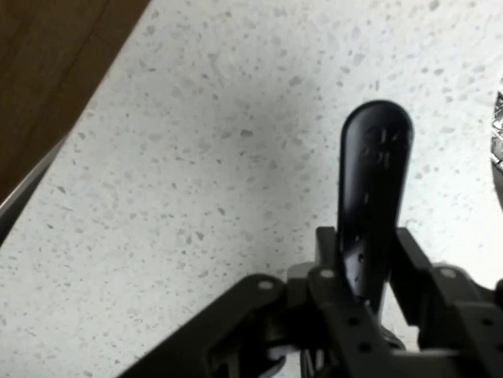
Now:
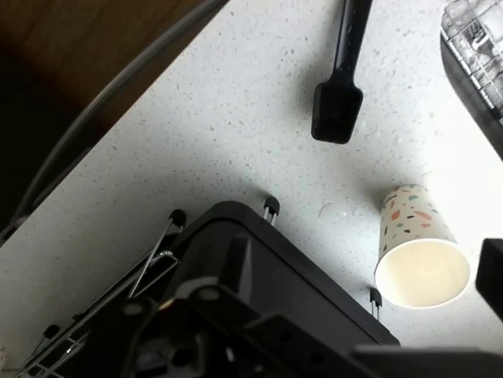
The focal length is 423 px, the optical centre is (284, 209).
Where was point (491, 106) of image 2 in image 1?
out of view
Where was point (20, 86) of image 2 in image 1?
out of view
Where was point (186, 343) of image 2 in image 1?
on the gripper
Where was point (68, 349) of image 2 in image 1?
out of view
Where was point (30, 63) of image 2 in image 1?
out of view
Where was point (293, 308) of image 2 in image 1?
out of view
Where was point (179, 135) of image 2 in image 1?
out of view
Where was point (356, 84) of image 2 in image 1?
hidden
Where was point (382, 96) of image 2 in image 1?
hidden
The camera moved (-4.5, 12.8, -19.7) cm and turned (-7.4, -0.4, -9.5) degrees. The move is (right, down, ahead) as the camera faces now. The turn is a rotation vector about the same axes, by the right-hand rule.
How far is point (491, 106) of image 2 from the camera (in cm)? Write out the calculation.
Same point in image 1: out of view, so can't triangulate
Depth ≈ 62.4 cm
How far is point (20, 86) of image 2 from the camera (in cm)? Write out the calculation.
Same point in image 1: out of view, so can't triangulate
Depth ≈ 130.8 cm
